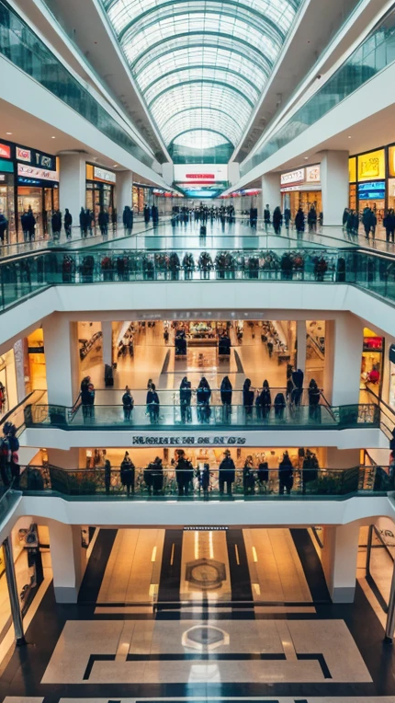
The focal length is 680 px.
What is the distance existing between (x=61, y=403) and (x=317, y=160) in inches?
575

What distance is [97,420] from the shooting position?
17649 mm

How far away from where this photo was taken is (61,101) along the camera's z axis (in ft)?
60.2

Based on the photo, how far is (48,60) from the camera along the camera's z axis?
16.8 metres

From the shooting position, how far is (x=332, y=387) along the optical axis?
19.1 meters

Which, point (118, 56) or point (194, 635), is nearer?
point (194, 635)

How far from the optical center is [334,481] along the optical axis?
16261 mm

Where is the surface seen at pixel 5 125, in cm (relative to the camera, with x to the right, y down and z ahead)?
(-468, -549, 1661)

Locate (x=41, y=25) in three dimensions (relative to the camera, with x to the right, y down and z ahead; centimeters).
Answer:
(-501, -1048, 2193)

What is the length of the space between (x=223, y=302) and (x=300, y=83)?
77.3ft

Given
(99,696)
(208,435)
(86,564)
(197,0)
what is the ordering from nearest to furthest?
(99,696), (208,435), (86,564), (197,0)

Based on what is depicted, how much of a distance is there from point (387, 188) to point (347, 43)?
5.56 meters

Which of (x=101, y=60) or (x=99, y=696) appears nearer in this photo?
(x=99, y=696)

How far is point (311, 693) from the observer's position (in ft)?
47.5

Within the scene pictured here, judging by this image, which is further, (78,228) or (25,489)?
(78,228)

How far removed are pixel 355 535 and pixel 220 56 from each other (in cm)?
4853

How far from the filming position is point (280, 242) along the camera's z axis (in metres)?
20.8

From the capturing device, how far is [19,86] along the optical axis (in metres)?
13.8

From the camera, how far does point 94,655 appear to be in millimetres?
15878

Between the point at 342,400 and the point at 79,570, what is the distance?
875cm

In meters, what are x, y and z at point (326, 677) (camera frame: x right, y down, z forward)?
(2.83, 7.13, 14.98)

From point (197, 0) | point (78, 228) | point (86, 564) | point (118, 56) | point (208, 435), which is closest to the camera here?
point (208, 435)

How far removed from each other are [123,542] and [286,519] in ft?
25.1
